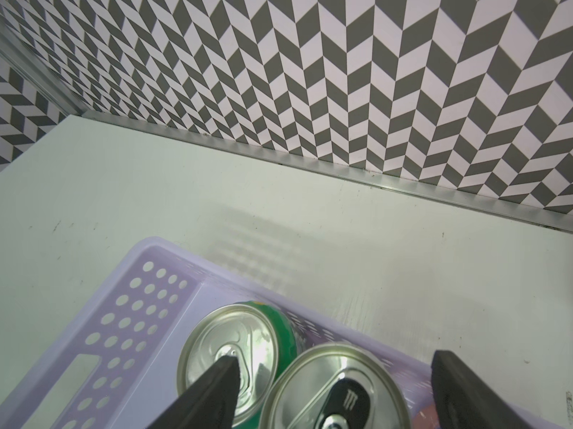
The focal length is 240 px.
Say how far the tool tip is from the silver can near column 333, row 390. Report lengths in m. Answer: Close to 0.009 m.
